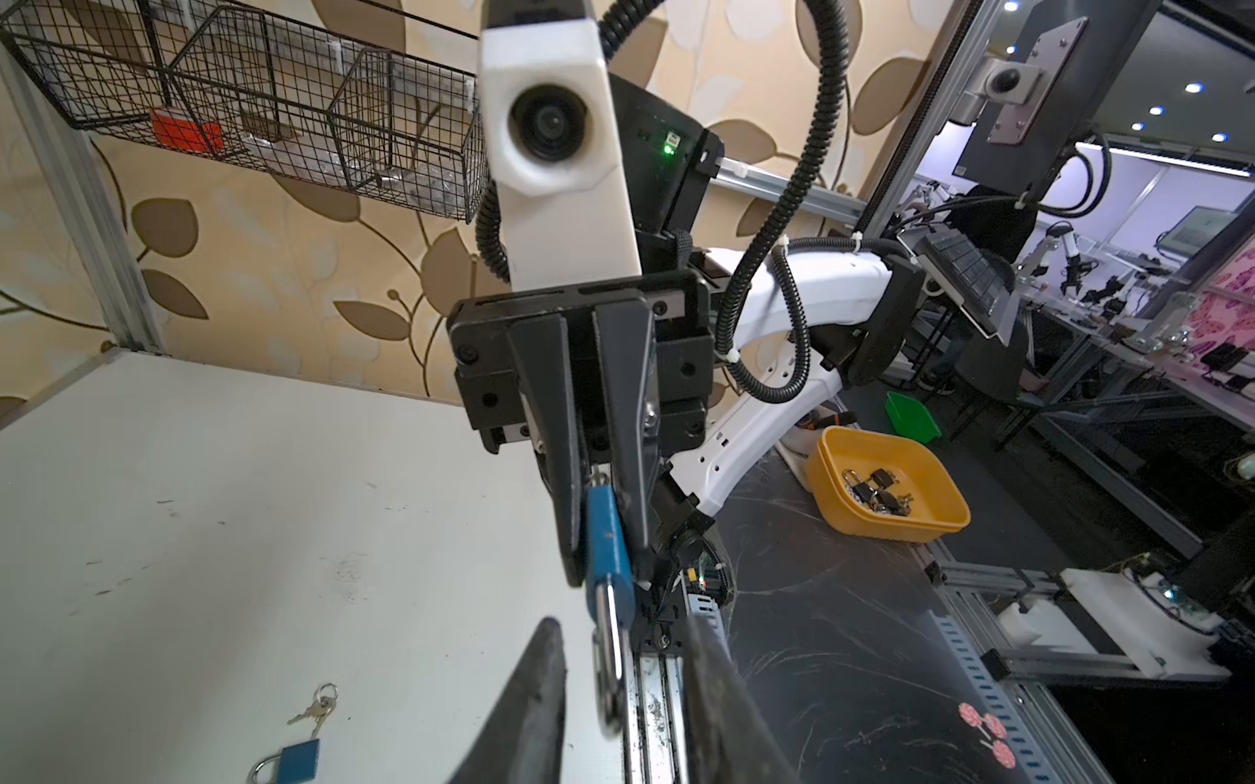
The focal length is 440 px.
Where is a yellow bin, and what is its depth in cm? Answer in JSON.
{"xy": [860, 450], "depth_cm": 78.0}
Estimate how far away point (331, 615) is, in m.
0.43
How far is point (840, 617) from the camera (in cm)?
58.3
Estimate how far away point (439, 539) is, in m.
0.52
